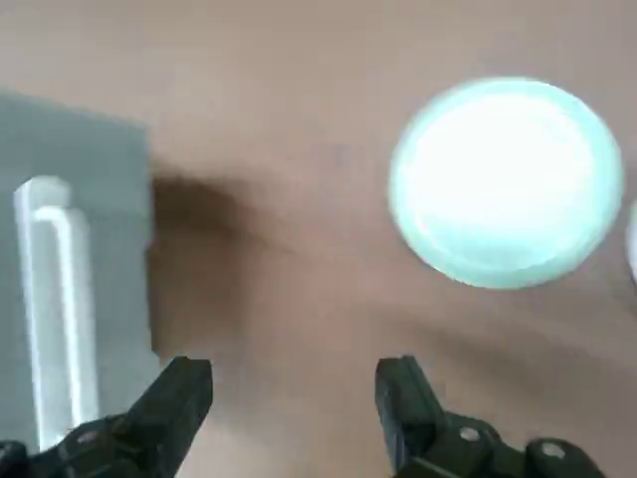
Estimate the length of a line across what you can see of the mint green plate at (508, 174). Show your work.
Actual span ~ 19.1 cm
Opposite edges: (506, 79), (506, 288)
Span in pixels = 288 - 79 = 209 px
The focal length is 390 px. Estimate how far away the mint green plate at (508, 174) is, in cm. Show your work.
Depth = focal length * actual span / span in pixels = 390 * 19.1 / 209 = 35.6 cm
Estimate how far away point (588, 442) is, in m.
0.344
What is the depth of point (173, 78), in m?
0.521
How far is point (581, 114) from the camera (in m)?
0.321
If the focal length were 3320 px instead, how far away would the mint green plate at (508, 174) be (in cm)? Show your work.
Depth = focal length * actual span / span in pixels = 3320 * 19.1 / 209 = 303.4 cm
